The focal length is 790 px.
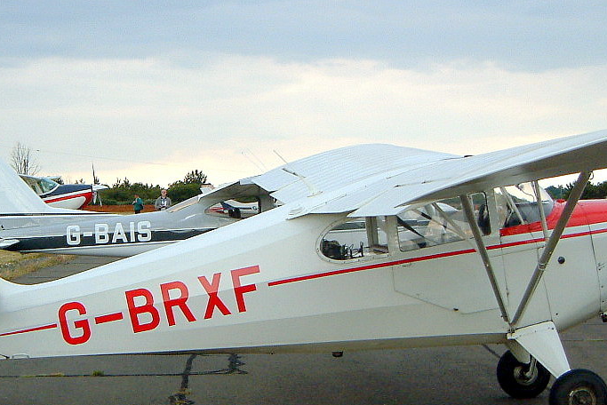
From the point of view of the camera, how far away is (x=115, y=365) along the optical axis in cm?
910

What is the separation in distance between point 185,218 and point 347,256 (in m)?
10.5

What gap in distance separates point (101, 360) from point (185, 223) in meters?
7.42

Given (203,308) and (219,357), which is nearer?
(203,308)

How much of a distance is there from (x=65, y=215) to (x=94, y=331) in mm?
12243

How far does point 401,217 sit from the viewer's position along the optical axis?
6.86 m

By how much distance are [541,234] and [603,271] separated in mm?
672

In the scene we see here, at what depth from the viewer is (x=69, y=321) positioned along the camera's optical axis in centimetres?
626

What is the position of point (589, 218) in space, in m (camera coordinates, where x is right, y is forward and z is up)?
(2.49, 7.04, -0.15)

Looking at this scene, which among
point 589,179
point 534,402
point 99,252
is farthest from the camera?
point 99,252

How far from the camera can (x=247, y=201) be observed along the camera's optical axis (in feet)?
54.7

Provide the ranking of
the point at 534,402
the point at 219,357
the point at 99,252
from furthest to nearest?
the point at 99,252 → the point at 219,357 → the point at 534,402

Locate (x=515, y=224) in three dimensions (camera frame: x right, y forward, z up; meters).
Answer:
(1.79, 6.82, -0.19)

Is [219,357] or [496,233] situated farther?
[219,357]

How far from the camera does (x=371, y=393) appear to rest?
7725 mm

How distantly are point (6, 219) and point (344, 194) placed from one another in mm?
12898

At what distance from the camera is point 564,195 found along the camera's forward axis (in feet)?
23.3

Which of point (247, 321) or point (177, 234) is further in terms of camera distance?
point (177, 234)

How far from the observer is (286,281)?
6.44 meters

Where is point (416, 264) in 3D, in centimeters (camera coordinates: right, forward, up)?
(94, 663, -52)

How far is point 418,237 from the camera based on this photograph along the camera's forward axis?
675 cm

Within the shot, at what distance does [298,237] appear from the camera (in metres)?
6.52

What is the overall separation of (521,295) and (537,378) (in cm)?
116
